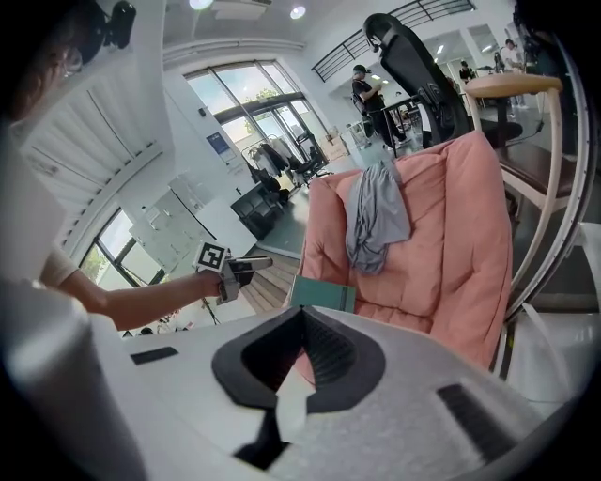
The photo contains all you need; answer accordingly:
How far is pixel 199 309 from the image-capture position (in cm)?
182.9

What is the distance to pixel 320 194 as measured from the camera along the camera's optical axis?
1.912 ft

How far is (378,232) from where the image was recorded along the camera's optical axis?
436 millimetres

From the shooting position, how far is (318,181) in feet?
1.947

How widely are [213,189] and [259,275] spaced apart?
6.080 feet

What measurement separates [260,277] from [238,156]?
249.1 centimetres

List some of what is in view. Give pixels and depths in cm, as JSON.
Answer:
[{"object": "book", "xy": [323, 293], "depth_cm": 50.4}]

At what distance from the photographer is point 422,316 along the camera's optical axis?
34.3cm

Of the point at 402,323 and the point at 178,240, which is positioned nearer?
the point at 402,323

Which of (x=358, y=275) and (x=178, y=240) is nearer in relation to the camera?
(x=358, y=275)

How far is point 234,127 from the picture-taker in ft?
8.786

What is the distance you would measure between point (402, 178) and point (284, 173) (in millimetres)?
3642

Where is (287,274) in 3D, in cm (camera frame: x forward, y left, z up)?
(139.9, 14.5, -39.6)

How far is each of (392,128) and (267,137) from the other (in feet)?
9.537

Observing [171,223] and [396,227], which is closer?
[396,227]

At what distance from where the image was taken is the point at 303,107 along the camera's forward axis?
3.887 metres

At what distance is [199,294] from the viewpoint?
0.279 m

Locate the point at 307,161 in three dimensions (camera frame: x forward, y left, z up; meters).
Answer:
(2.999, -0.123, 1.703)
